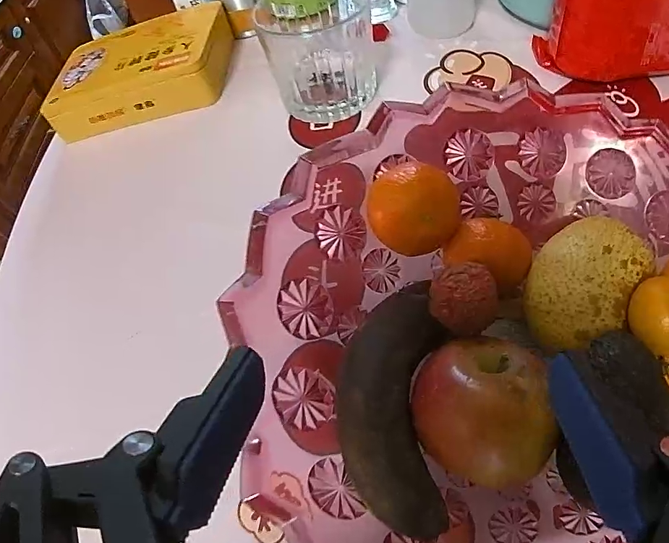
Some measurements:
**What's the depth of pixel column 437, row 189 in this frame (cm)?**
20.3

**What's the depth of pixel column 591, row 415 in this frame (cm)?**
8.2

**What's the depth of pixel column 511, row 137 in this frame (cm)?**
22.7

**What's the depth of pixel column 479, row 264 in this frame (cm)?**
19.0

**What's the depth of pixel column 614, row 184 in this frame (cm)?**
21.2

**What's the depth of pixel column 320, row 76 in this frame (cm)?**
28.7

